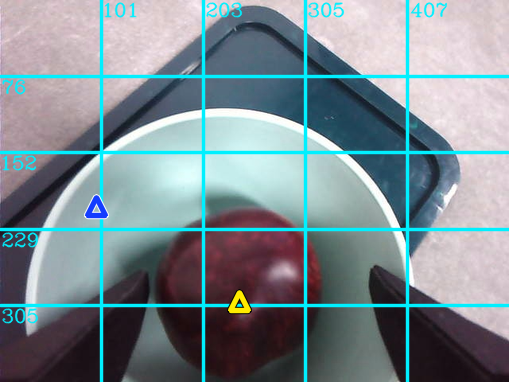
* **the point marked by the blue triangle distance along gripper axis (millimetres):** 12
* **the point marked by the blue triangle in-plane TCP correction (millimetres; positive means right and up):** -58, +22
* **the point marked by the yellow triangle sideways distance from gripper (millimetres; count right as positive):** -7
